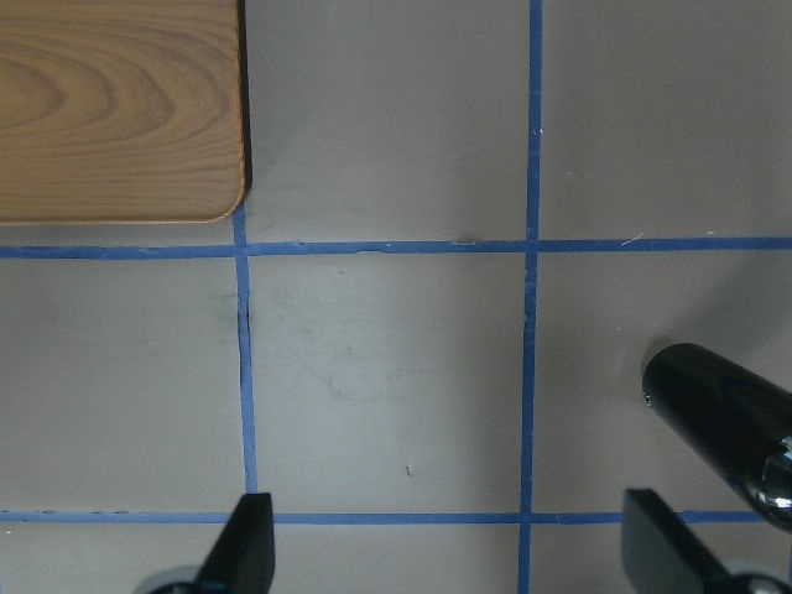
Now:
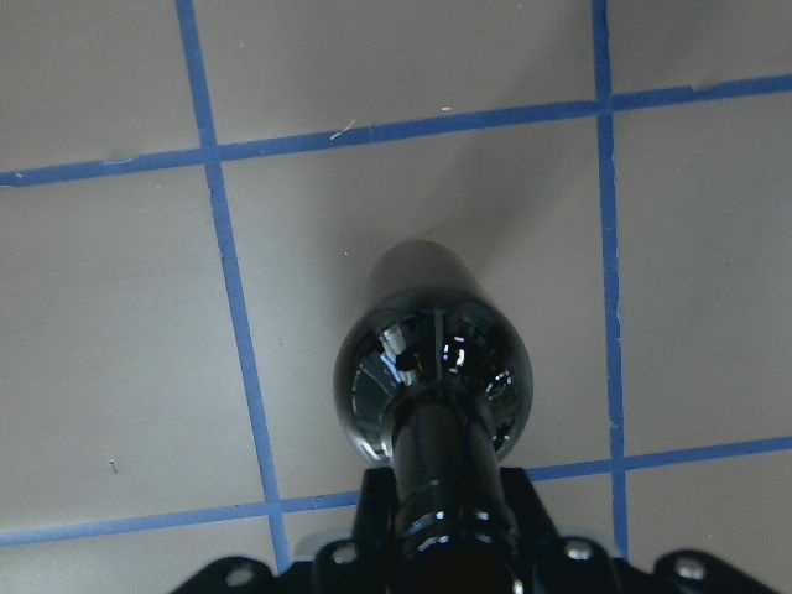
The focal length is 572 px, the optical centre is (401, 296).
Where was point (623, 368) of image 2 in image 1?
out of view
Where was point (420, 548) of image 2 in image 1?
out of view
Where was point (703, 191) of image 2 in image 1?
out of view
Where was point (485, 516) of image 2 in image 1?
moved
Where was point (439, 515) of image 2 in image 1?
out of view
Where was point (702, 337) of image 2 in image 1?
out of view
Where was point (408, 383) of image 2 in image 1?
out of view
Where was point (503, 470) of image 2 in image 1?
on the gripper
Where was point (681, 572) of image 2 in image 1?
on the gripper
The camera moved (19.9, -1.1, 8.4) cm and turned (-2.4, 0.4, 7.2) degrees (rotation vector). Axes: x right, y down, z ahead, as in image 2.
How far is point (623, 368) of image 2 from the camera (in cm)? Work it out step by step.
In image 1: out of view, so can't triangulate
Depth by eye ≈ 41.0 cm
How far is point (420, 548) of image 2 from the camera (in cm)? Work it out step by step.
In image 1: out of view, so can't triangulate
Depth by eye ≈ 11.7 cm
